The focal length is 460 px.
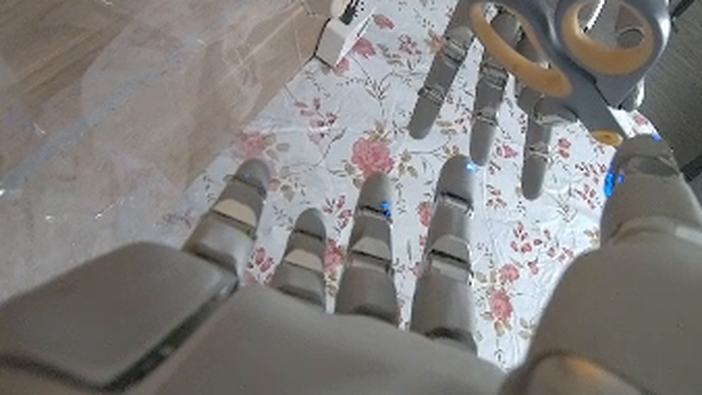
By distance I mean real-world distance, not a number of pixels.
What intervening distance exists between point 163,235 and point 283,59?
0.993 feet

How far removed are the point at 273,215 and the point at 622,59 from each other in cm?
58.7

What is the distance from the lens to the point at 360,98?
897 millimetres

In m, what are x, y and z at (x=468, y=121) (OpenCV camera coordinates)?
(0.258, -0.152, 0.975)

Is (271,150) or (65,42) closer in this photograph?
(65,42)

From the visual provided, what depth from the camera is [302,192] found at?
76.3 centimetres

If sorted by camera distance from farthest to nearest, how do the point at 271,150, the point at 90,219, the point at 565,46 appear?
the point at 271,150, the point at 90,219, the point at 565,46

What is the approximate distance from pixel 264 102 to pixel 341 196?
0.195 m

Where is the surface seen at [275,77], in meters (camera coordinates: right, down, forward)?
(-0.116, -0.178, 0.777)

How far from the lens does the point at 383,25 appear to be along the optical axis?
1021mm

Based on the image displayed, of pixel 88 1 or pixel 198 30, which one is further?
pixel 198 30

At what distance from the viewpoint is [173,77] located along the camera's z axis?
0.468 meters

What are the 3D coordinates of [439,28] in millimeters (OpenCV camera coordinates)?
(216, -373, 1089)

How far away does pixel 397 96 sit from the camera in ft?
3.065

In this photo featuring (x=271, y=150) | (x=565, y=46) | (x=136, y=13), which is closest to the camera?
(x=565, y=46)

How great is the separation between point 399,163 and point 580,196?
1.461 ft

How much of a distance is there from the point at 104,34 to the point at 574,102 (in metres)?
0.313

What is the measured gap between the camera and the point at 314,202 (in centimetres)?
75.9

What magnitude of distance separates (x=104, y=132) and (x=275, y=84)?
41.0 cm

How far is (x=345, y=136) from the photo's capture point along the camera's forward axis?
84.4 cm

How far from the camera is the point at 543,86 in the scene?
232 millimetres

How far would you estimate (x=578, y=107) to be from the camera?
0.755ft
